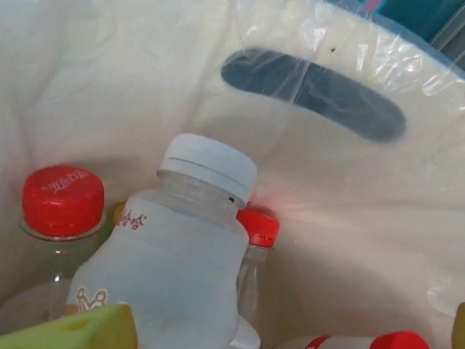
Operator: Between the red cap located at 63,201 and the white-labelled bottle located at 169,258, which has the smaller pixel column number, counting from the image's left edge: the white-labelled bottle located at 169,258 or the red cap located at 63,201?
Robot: the red cap
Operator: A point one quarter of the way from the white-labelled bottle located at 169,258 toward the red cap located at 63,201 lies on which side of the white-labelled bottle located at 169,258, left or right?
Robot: left
